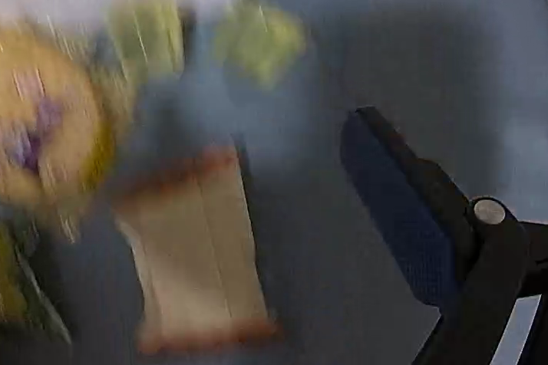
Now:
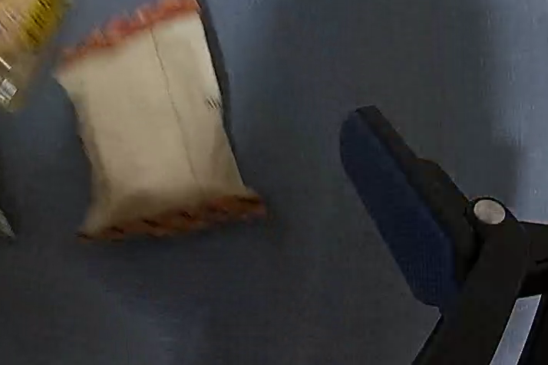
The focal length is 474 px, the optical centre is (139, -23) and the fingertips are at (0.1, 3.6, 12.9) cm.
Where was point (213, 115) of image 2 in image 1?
[247, 258]
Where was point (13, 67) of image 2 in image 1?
[73, 206]
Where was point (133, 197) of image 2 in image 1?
[178, 321]
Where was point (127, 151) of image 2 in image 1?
[174, 283]
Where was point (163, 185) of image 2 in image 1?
[203, 314]
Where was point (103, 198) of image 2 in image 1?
[154, 320]
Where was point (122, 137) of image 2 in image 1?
[170, 271]
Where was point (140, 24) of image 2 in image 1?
[188, 172]
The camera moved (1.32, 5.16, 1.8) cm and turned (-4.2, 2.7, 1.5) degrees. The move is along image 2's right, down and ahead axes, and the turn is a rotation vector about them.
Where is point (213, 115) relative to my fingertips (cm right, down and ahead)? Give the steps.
Match in image 1: (247, 258)
Lens distortion: too large to triangulate
Depth ≈ 14.6 cm
Right of the camera ≈ 2.4 cm
Down from the camera ≈ 4.4 cm
From the fingertips = (right, down, depth) - fingertips = (2.4, 4.4, 14.6) - (0.1, 3.6, 12.9) = (2.3, 0.8, 1.7) cm
Between the fingers? maybe
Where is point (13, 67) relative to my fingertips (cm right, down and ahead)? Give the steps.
Match in image 1: (73, 206)
Lens distortion: too large to triangulate
Depth ≈ 18.1 cm
Right of the camera ≈ -5.0 cm
Down from the camera ≈ 3.6 cm
From the fingertips = (right, down, depth) - fingertips = (-5.0, 3.6, 18.1) - (0.1, 3.6, 12.9) = (-5.1, 0.0, 5.2) cm
Between the fingers? no
